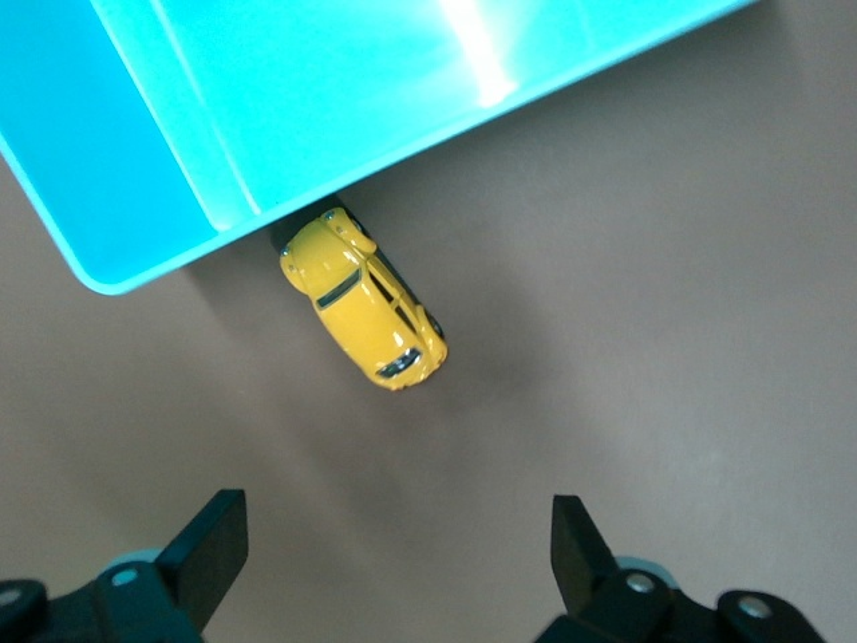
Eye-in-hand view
How much length does the car near <364, 304> have? 103mm.
Give your best guess for how wide the car near <364, 304> is. 51mm.
